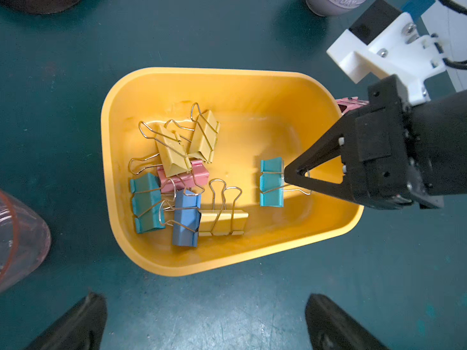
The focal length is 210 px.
the blue clip @ (x=146, y=201) real-world length - 5.0cm
the blue clip @ (x=146, y=201) aperture needed - 3.0cm
nearer of the blue clip @ (x=146, y=201) and the teal binder clip @ (x=272, y=166) - the blue clip
camera depth of the pink binder clip @ (x=182, y=179) - 21.6cm
